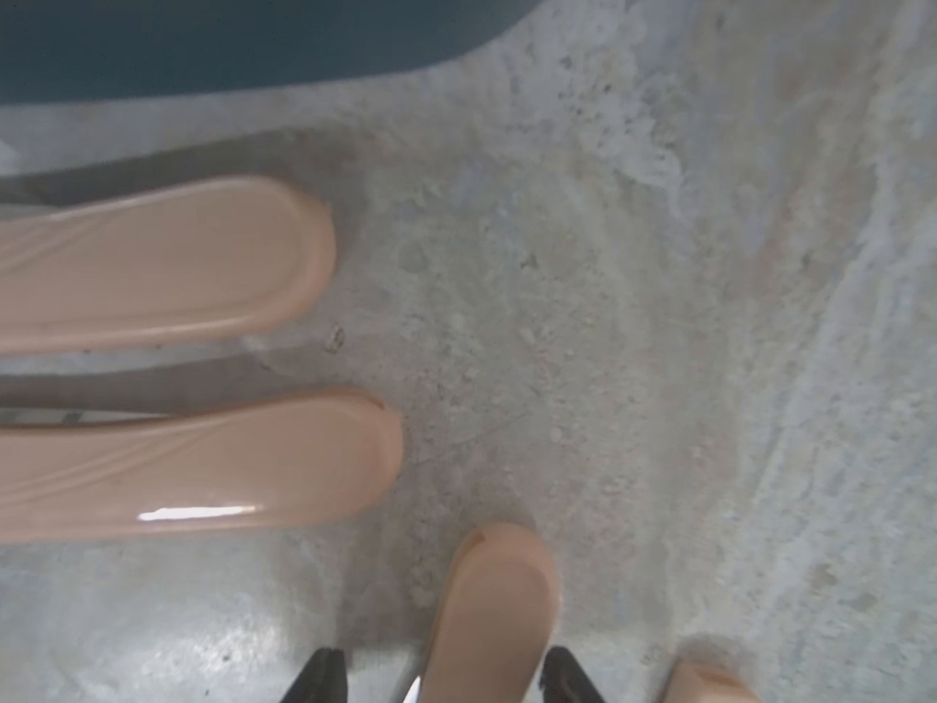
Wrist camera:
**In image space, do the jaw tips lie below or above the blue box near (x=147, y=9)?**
Below

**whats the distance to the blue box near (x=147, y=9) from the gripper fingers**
Approx. 4.6 in

